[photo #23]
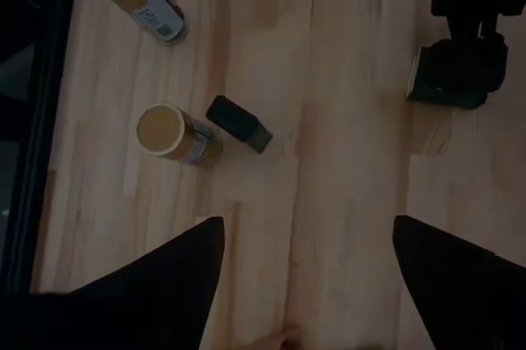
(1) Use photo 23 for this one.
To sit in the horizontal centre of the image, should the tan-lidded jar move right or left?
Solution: right
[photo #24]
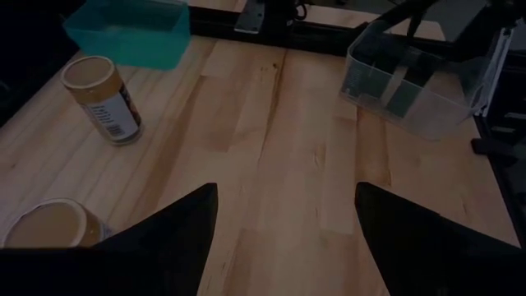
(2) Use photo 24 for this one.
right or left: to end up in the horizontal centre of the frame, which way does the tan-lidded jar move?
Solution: right
